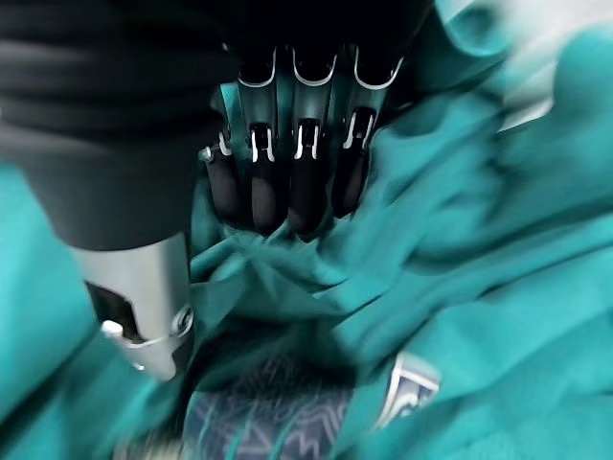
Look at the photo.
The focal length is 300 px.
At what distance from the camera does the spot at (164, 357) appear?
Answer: In this image, the depth of the spot at (164, 357) is roughly 0.084 m.
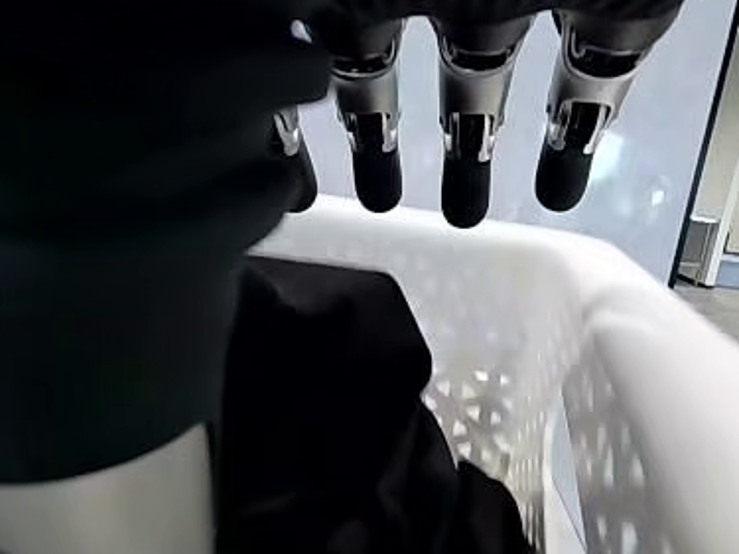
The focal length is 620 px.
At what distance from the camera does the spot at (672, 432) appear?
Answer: In this image, the depth of the spot at (672, 432) is roughly 0.121 m.
